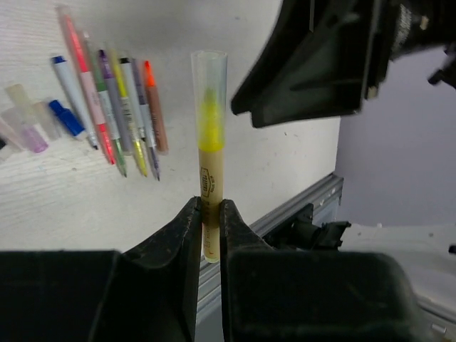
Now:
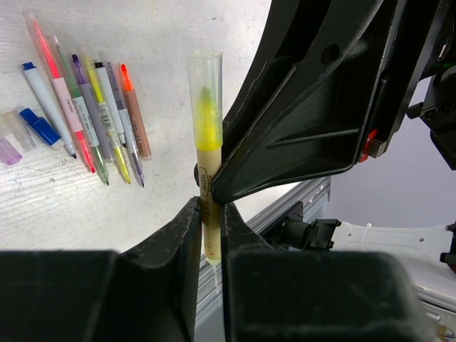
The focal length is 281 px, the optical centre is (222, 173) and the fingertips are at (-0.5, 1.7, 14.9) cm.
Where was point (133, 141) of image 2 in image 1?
[152, 136]
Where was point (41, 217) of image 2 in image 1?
[62, 204]
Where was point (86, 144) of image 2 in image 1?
[107, 136]
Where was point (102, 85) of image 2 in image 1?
[126, 80]
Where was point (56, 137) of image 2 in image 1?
[80, 129]
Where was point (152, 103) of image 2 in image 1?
[172, 100]
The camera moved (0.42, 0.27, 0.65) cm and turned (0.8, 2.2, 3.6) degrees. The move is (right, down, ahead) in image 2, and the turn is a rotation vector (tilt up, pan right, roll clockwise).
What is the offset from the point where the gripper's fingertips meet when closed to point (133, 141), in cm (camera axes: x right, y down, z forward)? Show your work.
Same point in image 1: (152, 136)
Lens distortion: small
Without the rotation = (152, 136) rotated by (-0.8, -2.2, -3.6) degrees = (138, 144)
Parallax in x = 138 - 133 = 5 px, too small to triangulate
Depth ~ 30.7 cm
Right of the camera = (x - centre x) * depth / focal length = (133 - 222) * 30.7 / 281 = -9.7 cm
Down from the camera = (y - centre y) * depth / focal length = (141 - 173) * 30.7 / 281 = -3.5 cm
From the fingertips = (right, down, depth) - fingertips = (-9.7, -3.5, 30.7) - (-0.5, 1.7, 14.9) = (-9.2, -5.2, 15.8) cm
If I closed now, would that point be between the fingertips? no
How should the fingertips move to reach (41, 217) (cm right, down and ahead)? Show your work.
Same point in image 1: (62, 204)
Lens distortion: small
Without the rotation = (62, 204) rotated by (-0.8, -2.2, -3.6) degrees = (50, 219)
Parallax in x = 50 - 41 = 9 px, too small to triangulate
Depth ~ 25.5 cm
Right of the camera ~ -16.7 cm
Down from the camera ~ 4.0 cm
From the fingertips = (right, down, depth) - fingertips = (-16.7, 4.0, 25.5) - (-0.5, 1.7, 14.9) = (-16.2, 2.3, 10.6) cm
If I closed now, would that point be between the fingertips? no
